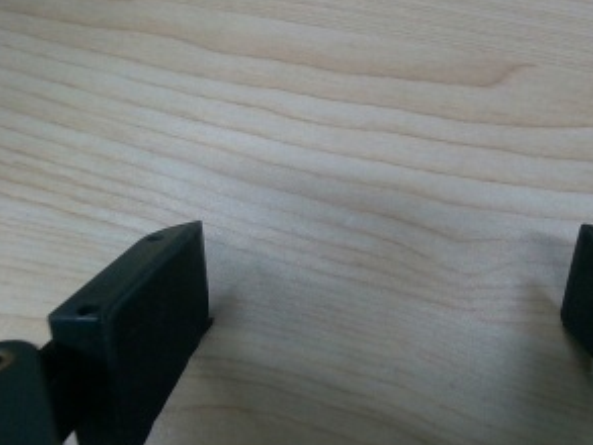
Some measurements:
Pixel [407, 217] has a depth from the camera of 4.3 inches.
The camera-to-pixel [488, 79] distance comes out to 5.1 inches.
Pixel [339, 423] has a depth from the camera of 3.5 inches.
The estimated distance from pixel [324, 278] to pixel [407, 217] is 1.0 inches.
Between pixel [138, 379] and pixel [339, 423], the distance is 1.7 inches.
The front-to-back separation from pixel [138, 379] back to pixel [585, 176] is 1.7 inches.
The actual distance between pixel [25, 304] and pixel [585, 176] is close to 5.7 inches.
